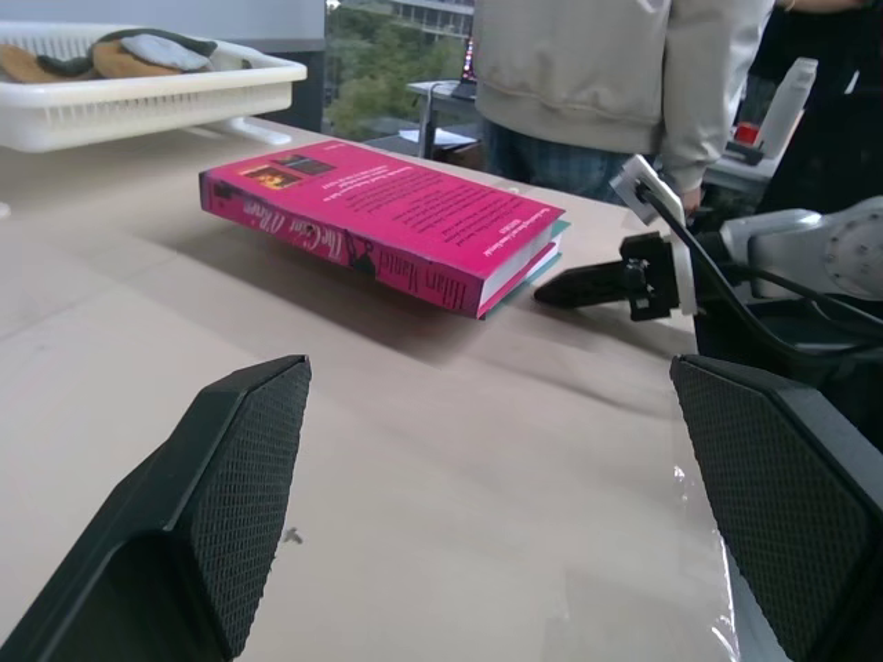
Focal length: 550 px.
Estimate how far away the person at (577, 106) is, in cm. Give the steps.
Actual size ~ 41.0 cm
Edge pixels: (478, 106), (737, 106)
Apparent size = 737 - 478 = 259 px
Distance from the camera = focal length * actual size / apparent size = 550 * 41.0 / 259 = 87.1 cm
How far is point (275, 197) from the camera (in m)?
0.38
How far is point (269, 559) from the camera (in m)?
0.08
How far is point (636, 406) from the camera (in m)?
0.34
